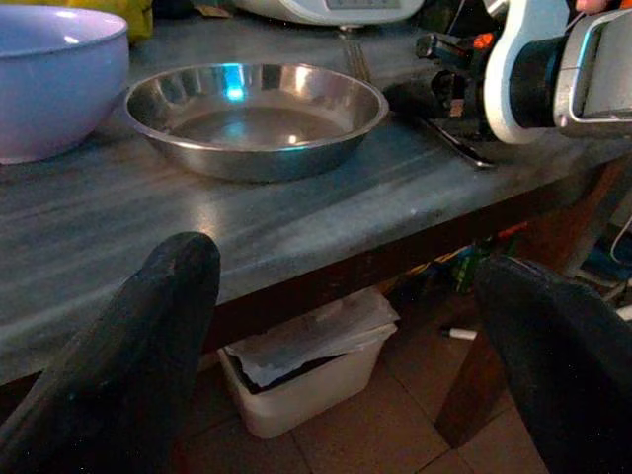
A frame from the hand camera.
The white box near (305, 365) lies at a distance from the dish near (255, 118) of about 0.523 m.
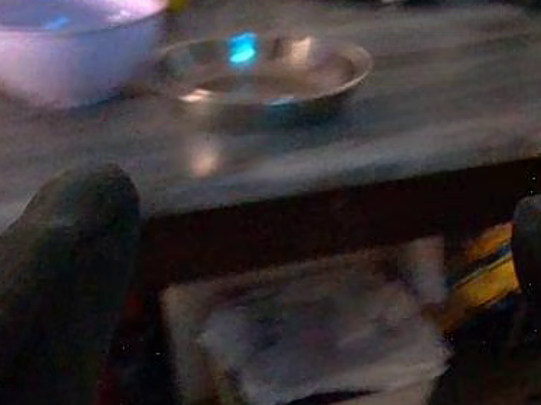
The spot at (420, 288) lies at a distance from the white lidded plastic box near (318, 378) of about 0.242 m.
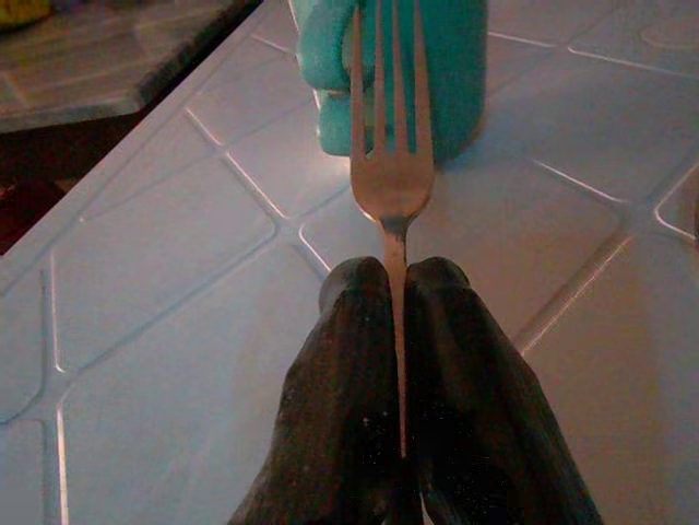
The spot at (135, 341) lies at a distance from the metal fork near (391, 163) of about 0.109 m.
